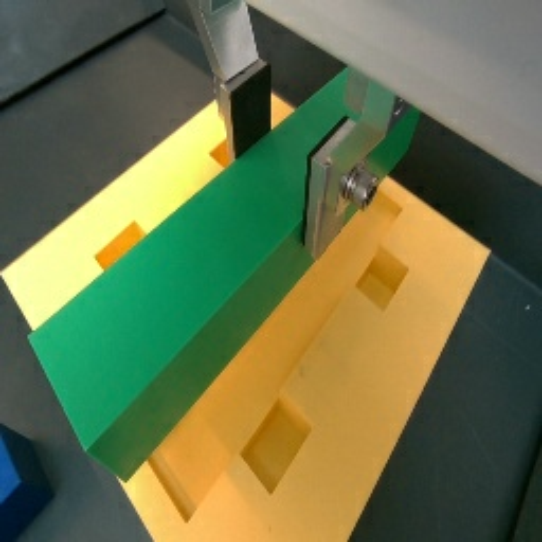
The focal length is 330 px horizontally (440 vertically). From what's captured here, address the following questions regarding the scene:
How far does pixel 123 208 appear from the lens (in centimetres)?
23.7

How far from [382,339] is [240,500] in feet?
0.337

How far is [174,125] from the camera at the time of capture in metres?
0.361

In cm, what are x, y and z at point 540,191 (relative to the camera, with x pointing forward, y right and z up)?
(24.5, 20.6, 4.4)

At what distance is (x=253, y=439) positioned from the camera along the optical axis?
0.185 metres

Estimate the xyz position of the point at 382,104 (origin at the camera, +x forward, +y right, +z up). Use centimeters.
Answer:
(9.9, 3.5, 3.8)

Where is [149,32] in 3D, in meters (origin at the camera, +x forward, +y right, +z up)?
(0.444, -0.157, 0.242)

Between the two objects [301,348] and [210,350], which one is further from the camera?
[301,348]

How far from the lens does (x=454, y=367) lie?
24.4cm

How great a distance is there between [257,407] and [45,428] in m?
0.151

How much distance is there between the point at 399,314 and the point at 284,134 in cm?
11.2

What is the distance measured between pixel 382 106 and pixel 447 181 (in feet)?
0.750

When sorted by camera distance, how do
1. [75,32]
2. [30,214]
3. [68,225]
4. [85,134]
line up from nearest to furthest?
[68,225]
[30,214]
[85,134]
[75,32]

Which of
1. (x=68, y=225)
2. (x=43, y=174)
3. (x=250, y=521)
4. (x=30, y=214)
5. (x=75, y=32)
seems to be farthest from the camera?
(x=75, y=32)

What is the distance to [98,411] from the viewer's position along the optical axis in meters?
0.092

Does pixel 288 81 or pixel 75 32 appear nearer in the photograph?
pixel 288 81

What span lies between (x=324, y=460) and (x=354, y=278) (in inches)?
3.78

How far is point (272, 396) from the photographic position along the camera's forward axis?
190 mm

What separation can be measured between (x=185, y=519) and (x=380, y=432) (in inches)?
4.03

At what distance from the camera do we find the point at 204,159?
259mm

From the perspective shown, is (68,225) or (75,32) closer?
(68,225)

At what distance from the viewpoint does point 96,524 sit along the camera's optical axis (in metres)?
0.199

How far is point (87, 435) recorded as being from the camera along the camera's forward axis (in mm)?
89
